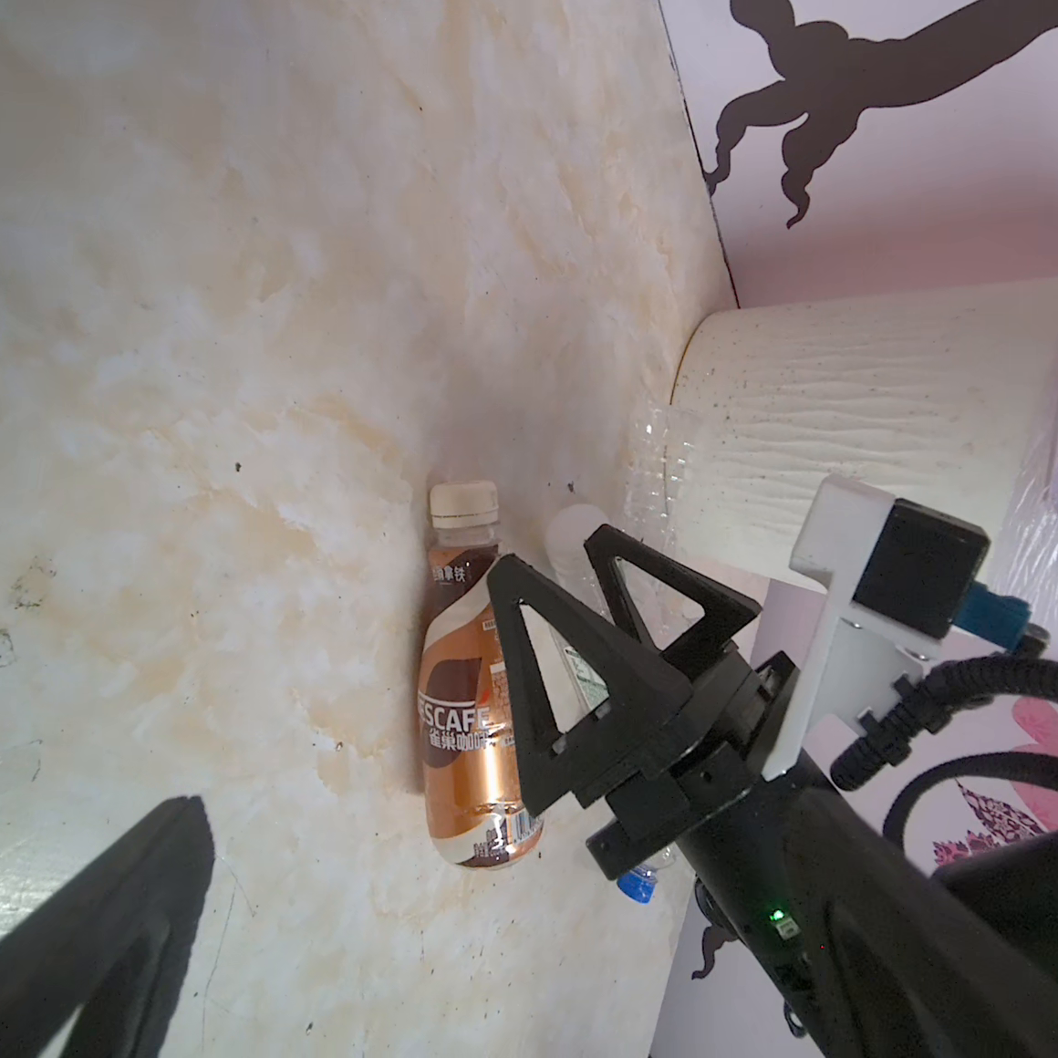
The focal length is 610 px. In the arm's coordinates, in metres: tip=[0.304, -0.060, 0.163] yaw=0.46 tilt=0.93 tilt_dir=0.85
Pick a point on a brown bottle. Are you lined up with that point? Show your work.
Brown bottle: pixel (486, 827)
Spot straight below the gripper: (97, 610)
Gap right in the image ≈ 0.132 m
Gap up in the image ≈ -0.125 m
Image right, in the arm's axes = (cos(yaw), sin(yaw)) = (cos(0.46), sin(0.46)) = (0.896, 0.444)
Image up, in the arm's axes = (-sin(yaw), cos(yaw)) = (-0.444, 0.896)
Move = gap right * image right + gap up * image up = 0.132 * (0.896, 0.444) + (-0.125) * (-0.444, 0.896) = (0.174, -0.053) m
Goal = tip + move = (0.304, -0.060) + (0.174, -0.053) = (0.478, -0.113) m
Distance to move = sqrt(0.174^2 + (-0.053)^2) = 0.182 m
Lined up (within 0.02 m)? 0.182 >= 0.02, so no
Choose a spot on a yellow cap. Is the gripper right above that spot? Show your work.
Yellow cap: pixel (461, 504)
Spot straight below the gripper: (97, 610)
Gap right in the image ≈ 0.152 m
Gap up in the image ≈ 0.011 m
Image right, in the arm's axes = (cos(yaw), sin(yaw)) = (cos(0.46), sin(0.46)) = (0.896, 0.444)
Image up, in the arm's axes = (-sin(yaw), cos(yaw)) = (-0.444, 0.896)
Move = gap right * image right + gap up * image up = 0.152 * (0.896, 0.444) + 0.011 * (-0.444, 0.896) = (0.131, 0.077) m
Goal = tip + move = (0.304, -0.060) + (0.131, 0.077) = (0.435, 0.017) m
Distance to move = sqrt(0.131^2 + 0.077^2) = 0.152 m
Lined up (within 0.02 m)? 0.152 >= 0.02, so no
